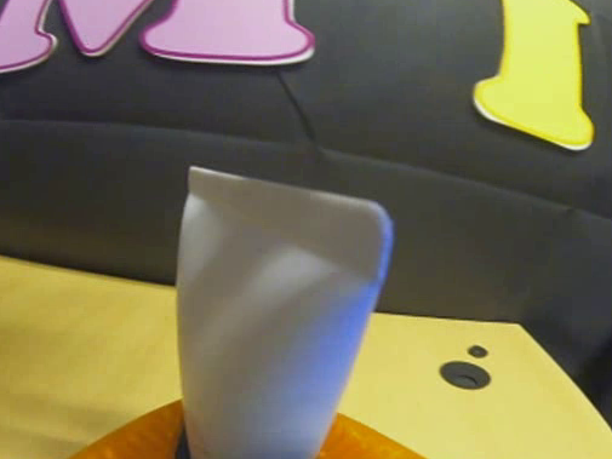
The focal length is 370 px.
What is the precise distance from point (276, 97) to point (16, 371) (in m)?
0.357

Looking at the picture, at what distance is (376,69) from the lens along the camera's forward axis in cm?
32.6

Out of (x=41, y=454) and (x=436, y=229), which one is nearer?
(x=41, y=454)

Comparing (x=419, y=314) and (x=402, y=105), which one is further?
(x=419, y=314)

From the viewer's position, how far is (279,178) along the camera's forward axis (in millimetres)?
372

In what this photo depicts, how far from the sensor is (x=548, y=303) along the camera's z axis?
485mm

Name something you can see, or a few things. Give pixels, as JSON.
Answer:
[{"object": "white tube", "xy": [273, 357]}]

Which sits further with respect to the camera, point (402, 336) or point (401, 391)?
point (402, 336)

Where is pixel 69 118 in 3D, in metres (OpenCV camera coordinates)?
(-0.240, -0.147, 0.312)

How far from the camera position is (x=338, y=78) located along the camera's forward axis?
1.078 feet

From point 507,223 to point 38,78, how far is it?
0.583m

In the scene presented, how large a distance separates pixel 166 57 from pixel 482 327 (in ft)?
1.771

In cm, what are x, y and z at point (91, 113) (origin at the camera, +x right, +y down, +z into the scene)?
(-21.3, -14.8, 31.5)

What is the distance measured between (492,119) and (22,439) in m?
0.532

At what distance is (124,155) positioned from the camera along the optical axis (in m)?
0.343

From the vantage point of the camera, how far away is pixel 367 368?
0.316 m

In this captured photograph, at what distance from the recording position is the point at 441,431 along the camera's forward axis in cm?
24.3

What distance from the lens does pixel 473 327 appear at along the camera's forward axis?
450 millimetres
